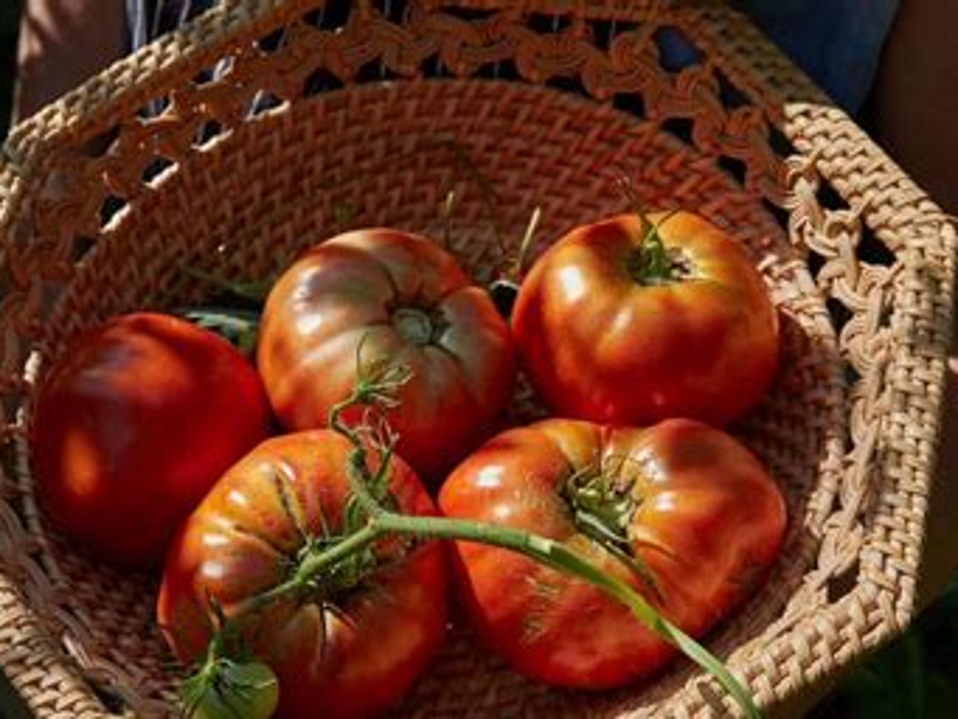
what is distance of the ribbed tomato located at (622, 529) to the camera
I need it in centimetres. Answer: ~85.6 centimetres.
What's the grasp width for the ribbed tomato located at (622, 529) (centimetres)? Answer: ~10.2 centimetres.
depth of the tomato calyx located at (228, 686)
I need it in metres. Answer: ~0.795 metres.
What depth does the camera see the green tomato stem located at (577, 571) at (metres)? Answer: ~0.785 metres.
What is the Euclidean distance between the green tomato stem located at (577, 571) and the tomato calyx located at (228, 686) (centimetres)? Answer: ~10.7 centimetres.
